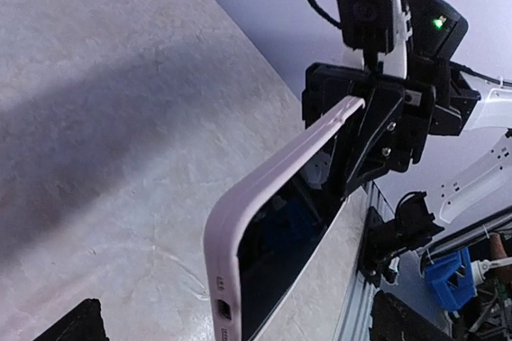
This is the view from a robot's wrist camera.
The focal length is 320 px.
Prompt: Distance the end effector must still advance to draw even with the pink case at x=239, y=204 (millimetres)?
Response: 10

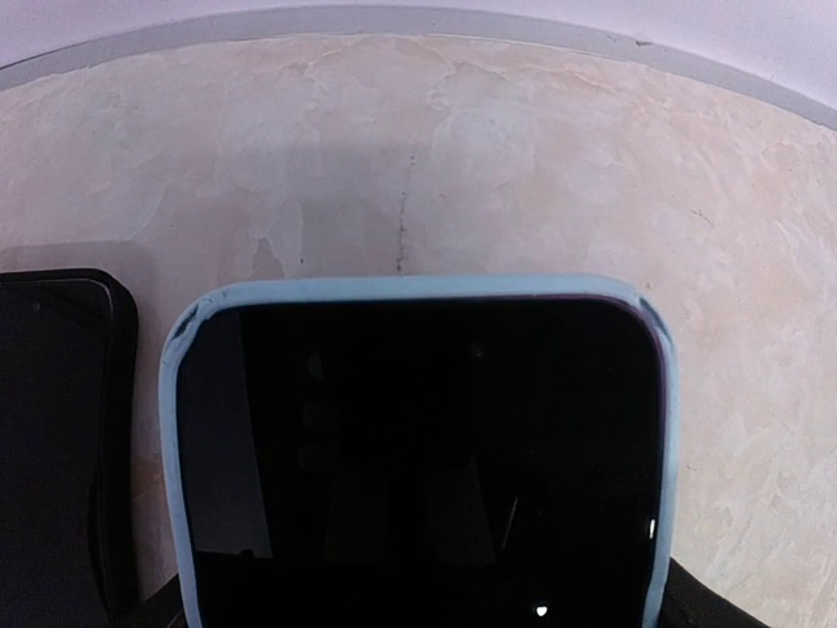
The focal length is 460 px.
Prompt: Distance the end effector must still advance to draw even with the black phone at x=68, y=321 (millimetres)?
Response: 22

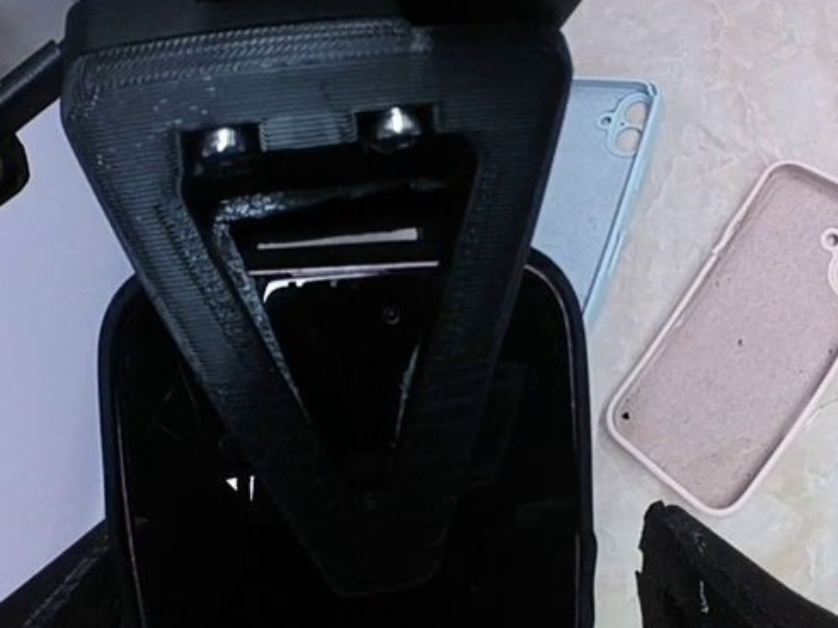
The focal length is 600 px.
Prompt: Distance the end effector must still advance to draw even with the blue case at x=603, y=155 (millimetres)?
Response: 231

